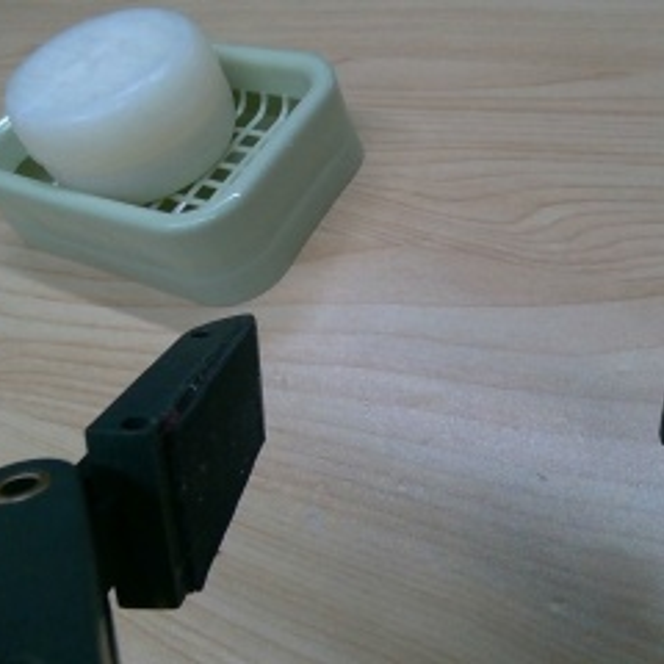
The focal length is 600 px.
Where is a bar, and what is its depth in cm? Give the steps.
Location: (120, 106)
Edge pixels: (49, 169), (208, 41)
Apparent size = √((208 - 49)² + (169 - 41)²) = 204 px
True size ≈ 6.3 cm
Depth = focal length × true size / apparent size = 600 × 6.3 / 204 = 18.5 cm
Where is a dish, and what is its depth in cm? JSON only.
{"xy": [192, 231], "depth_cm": 16.5}
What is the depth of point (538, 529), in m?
0.134
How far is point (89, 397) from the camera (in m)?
0.178
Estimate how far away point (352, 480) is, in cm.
14.9
